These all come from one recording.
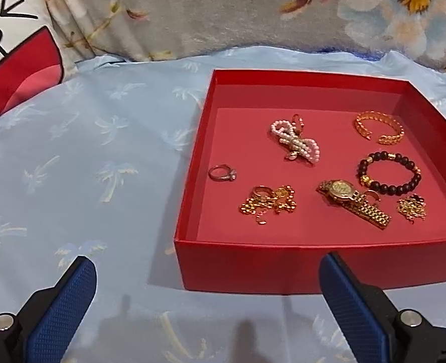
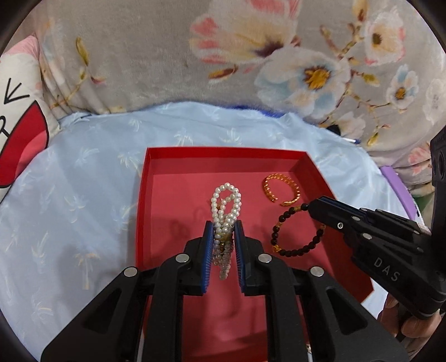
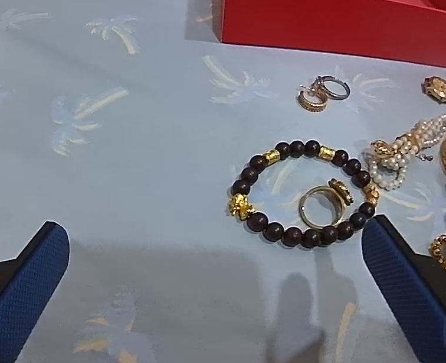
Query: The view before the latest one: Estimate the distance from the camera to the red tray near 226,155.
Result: 0.232 m or so.
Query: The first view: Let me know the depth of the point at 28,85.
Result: Approximately 0.382 m.
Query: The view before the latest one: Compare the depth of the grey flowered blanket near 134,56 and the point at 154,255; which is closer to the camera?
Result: Looks like the point at 154,255.
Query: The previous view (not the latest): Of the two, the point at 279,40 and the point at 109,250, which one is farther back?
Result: Probably the point at 279,40.
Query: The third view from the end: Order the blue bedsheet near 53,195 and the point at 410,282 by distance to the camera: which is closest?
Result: I'd say the point at 410,282.
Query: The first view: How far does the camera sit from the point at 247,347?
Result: The depth is 0.151 m.
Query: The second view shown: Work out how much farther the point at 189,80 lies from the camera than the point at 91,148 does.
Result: It's 0.071 m farther away.
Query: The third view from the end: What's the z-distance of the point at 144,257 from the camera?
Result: Maybe 0.200 m.
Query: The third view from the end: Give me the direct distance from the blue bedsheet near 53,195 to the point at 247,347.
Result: That's roughly 0.206 m.
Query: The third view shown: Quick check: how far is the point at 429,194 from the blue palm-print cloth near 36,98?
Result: Best guess: 0.227 m.
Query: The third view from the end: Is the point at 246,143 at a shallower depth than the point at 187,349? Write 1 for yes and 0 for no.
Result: 0
